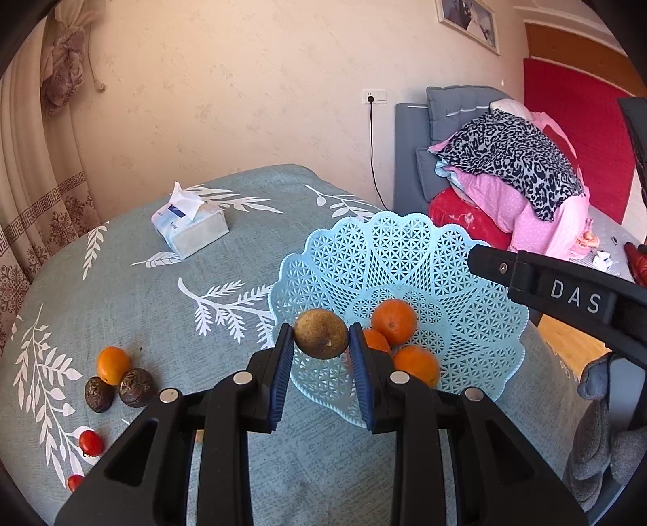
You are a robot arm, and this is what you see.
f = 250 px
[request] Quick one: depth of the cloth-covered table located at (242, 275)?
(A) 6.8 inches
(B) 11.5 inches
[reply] (B) 11.5 inches
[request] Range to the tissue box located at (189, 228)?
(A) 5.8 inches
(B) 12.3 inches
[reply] (B) 12.3 inches
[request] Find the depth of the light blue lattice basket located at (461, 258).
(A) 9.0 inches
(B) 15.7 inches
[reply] (A) 9.0 inches
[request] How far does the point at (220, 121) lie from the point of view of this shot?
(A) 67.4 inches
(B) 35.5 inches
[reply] (B) 35.5 inches
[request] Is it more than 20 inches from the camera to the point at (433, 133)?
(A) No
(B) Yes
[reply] (B) Yes
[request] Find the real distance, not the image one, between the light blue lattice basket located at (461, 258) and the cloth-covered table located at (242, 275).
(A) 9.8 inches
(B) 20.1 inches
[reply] (A) 9.8 inches
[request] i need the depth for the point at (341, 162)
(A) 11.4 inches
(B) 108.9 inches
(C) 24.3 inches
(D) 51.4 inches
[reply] (D) 51.4 inches
